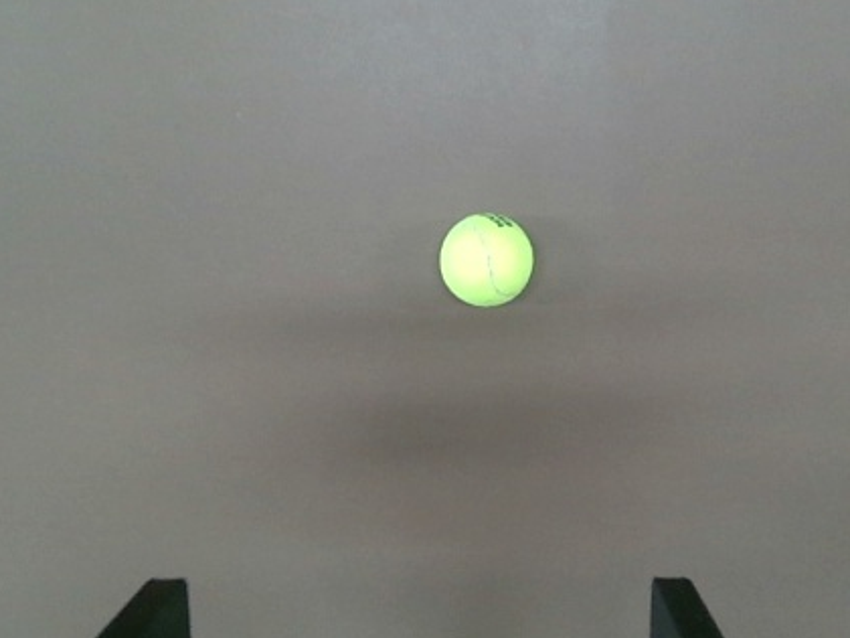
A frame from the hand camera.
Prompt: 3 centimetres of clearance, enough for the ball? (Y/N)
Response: N

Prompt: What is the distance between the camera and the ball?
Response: around 53.2 centimetres

